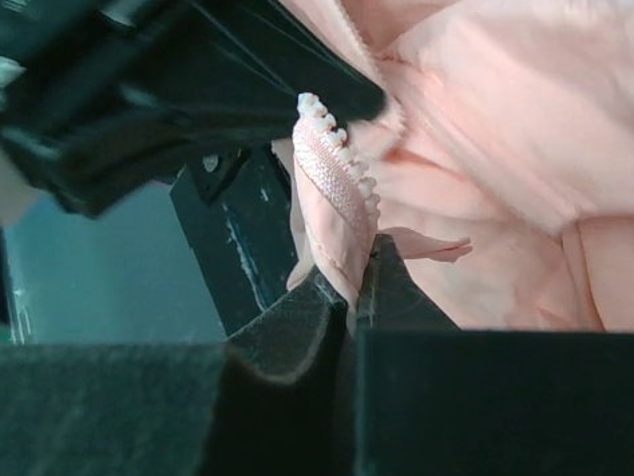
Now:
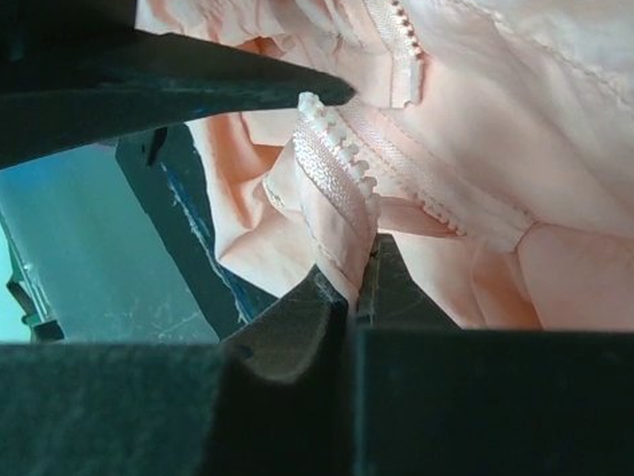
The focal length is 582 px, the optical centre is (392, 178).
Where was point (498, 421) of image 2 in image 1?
on the gripper
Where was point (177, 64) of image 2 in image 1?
moved
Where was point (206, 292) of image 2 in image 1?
[242, 326]
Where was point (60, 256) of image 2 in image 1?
[67, 284]
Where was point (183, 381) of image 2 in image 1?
on the gripper
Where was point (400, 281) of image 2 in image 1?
on the gripper
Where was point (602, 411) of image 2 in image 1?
on the gripper
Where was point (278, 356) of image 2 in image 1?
on the gripper
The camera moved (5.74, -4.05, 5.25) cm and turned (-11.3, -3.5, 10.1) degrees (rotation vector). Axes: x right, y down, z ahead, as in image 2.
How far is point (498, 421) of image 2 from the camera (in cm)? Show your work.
Match in image 1: it moves with the camera, so can't triangulate
Depth by eye ≈ 3.1 cm
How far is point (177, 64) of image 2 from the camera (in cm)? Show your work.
Match in image 1: it moved, so can't triangulate
Depth by eye ≈ 16.1 cm
